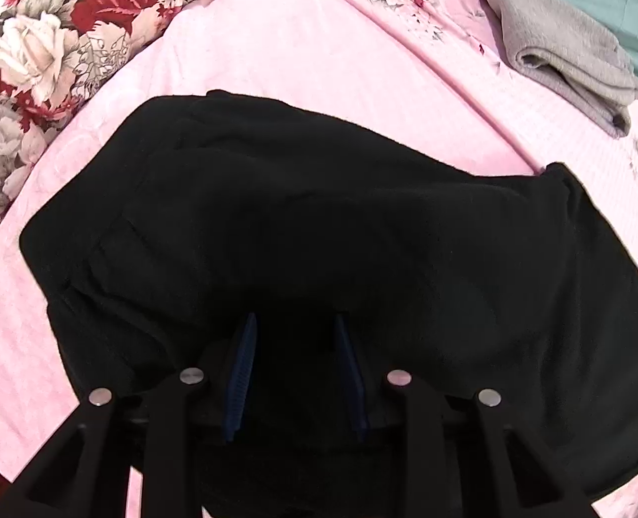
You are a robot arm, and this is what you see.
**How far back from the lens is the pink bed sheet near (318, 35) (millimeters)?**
Around 213 millimeters.

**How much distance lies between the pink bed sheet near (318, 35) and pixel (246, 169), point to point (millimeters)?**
Around 182 millimeters.

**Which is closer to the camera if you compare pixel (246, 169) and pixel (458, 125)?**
Pixel (246, 169).

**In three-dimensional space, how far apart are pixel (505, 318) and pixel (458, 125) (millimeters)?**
Around 144 millimeters.

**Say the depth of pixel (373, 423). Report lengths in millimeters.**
Around 65 millimeters.

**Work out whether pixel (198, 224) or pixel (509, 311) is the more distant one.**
Pixel (509, 311).

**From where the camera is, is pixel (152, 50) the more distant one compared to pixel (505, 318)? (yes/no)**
Yes.

